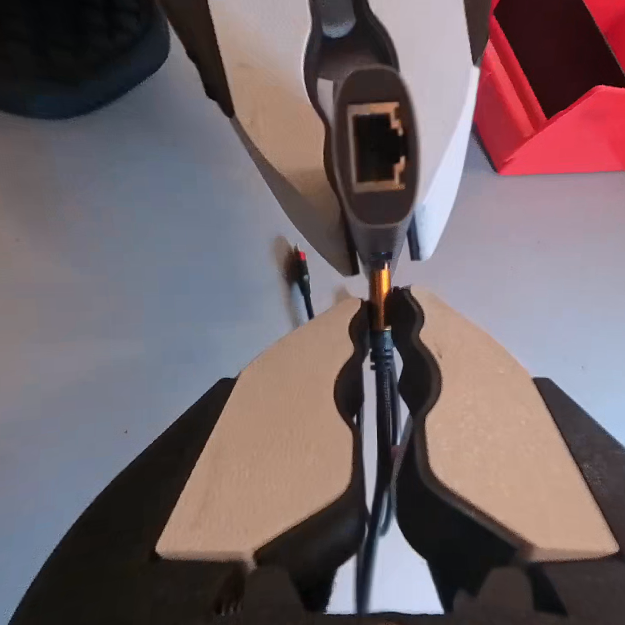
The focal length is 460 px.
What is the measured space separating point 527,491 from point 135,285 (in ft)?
0.73

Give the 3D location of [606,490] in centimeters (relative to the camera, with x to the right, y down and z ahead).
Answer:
(4.6, 2.8, 6.4)

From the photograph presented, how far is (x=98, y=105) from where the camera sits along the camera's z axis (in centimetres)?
28.2

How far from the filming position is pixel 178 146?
11.40 inches

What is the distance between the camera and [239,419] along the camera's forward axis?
0.09m

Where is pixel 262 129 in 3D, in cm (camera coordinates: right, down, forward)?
(-1.2, -5.0, 13.4)

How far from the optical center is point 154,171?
0.28 metres

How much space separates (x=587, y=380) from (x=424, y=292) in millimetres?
251

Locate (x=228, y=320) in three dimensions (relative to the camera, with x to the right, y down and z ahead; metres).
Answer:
(-0.040, 0.005, 0.254)

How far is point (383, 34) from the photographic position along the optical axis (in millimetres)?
126

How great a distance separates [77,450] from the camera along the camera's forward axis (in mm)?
213

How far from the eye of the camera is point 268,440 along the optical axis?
0.08 meters

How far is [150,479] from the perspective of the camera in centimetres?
7.8

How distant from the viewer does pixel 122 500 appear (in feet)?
0.25
